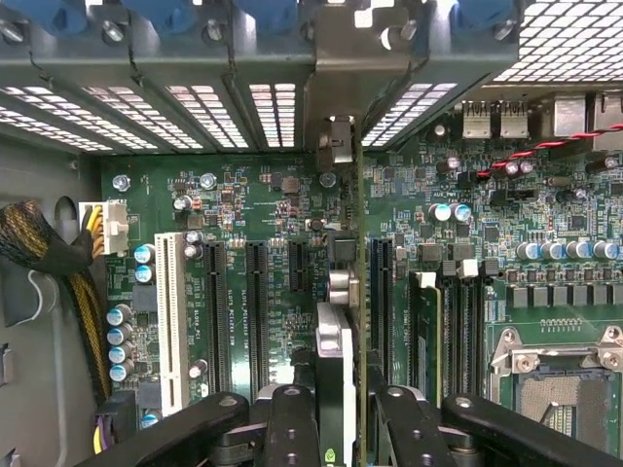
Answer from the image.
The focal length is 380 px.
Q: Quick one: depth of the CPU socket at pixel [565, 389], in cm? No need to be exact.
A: The CPU socket at pixel [565, 389] is at a depth of 20cm.
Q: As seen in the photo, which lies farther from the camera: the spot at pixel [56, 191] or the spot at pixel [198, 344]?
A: When the spot at pixel [56, 191] and the spot at pixel [198, 344] are compared by camera distance, the farther is the spot at pixel [198, 344].
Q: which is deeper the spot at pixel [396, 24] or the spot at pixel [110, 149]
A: Looking at the spot at pixel [396, 24] and the spot at pixel [110, 149], the one further back is the spot at pixel [110, 149].
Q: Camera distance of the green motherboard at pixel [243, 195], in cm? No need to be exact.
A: The picture puts the green motherboard at pixel [243, 195] at a depth of 19cm.
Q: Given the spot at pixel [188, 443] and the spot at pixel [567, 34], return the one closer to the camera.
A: Between the spot at pixel [188, 443] and the spot at pixel [567, 34], the one that comes first in depth is the spot at pixel [188, 443].
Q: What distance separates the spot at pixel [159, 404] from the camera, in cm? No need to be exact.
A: The range from the camera to the spot at pixel [159, 404] is 19cm.
